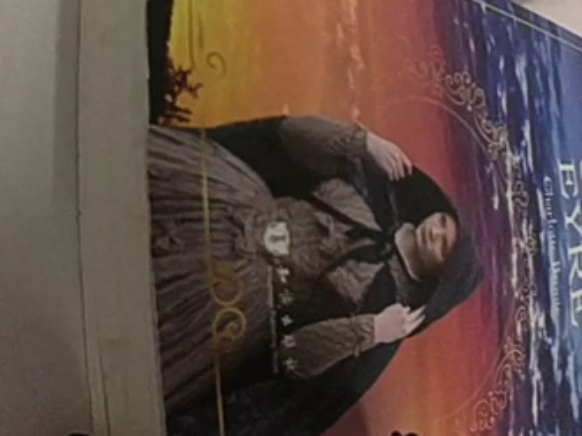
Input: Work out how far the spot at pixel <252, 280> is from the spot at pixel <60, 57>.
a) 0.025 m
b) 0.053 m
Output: b) 0.053 m
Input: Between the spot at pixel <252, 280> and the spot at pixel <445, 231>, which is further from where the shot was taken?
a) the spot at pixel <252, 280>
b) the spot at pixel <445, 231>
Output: b) the spot at pixel <445, 231>
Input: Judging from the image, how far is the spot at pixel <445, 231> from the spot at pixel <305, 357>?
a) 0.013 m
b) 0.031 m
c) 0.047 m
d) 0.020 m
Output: c) 0.047 m
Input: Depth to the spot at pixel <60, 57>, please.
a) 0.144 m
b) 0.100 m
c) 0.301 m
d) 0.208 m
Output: b) 0.100 m
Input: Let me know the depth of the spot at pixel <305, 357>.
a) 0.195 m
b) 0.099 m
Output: b) 0.099 m
